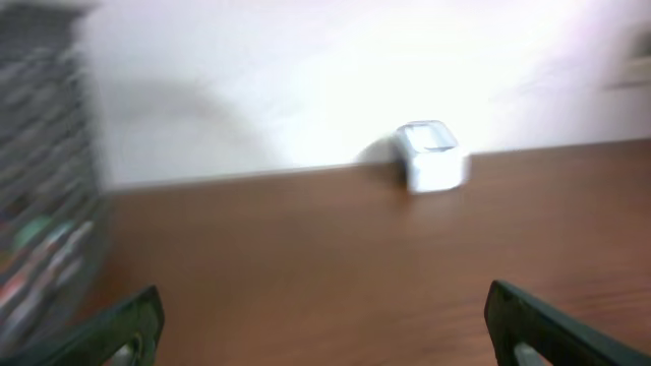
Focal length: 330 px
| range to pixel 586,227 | 467 millimeters. |
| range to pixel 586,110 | 759 millimeters. |
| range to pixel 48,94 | 289 millimeters. |
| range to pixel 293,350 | 295 millimeters. |
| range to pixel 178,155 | 596 millimeters. |
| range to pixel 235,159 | 623 millimeters. |
